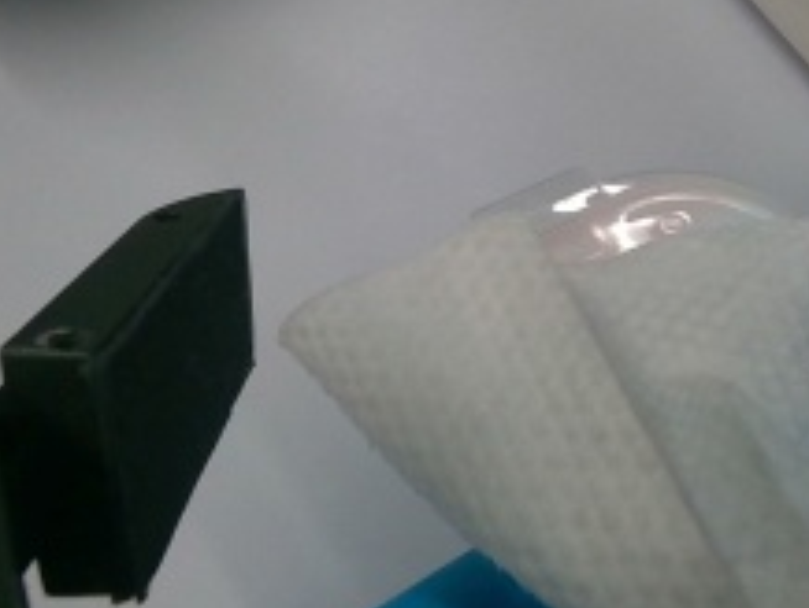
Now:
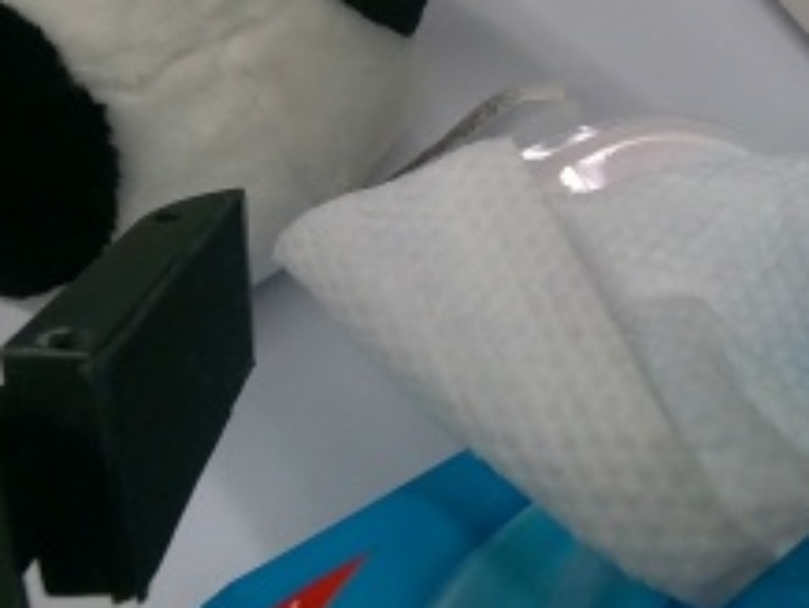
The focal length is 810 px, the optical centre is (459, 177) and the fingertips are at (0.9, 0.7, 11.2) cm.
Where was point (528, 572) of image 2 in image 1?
out of view
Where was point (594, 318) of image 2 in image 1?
[618, 417]
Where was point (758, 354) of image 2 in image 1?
[794, 438]
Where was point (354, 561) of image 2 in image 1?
out of view
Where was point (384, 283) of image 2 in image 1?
[394, 376]
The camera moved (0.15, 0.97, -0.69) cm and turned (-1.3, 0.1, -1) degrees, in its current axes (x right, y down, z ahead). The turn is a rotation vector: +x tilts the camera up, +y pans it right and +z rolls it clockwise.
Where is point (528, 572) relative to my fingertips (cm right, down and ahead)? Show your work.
In image 1: out of view, so can't triangulate
Estimated depth ≈ 11.8 cm
Right of the camera = (x - centre x) · depth / focal length = (528 - 459) · 11.8 / 810 = 1.0 cm
Down from the camera = (y - centre y) · depth / focal length = (572 - 177) · 11.8 / 810 = 5.8 cm
From the fingertips = (right, down, depth) - fingertips = (1.0, 5.8, 11.8) - (0.9, 0.7, 11.2) = (0.1, 5.1, 0.6) cm
If I closed now, would that point be between the fingertips? no
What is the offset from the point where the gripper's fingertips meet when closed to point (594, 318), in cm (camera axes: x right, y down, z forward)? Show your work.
In image 1: (618, 417)
Lens distortion: small
With the camera's turn undone = (618, 417) rotated by (1.3, -0.1, 1) degrees = (611, 400)
Parallax in y = 400 - 318 = 82 px
Pixels from centre = 400 - 177 = 223 px
Depth = (focal length · move down - pixels from centre · move ahead) / parallax = (810 · 0.97 - 223 · (-0.69)) / 82 = (785.7 - (-153.87)) / 82 = 939.57 / 82 = 11.5 cm
Right of the camera = (x - centre x) · depth / focal length = (594 - 459) · 11.5 / 810 = 1.9 cm
Down from the camera = (y - centre y) · depth / focal length = (318 - 177) · 11.5 / 810 = 2.0 cm
From the fingertips = (right, down, depth) - fingertips = (1.9, 2.0, 11.5) - (0.9, 0.7, 11.2) = (1.0, 1.3, 0.3) cm
If I closed now, would that point be between the fingertips? maybe
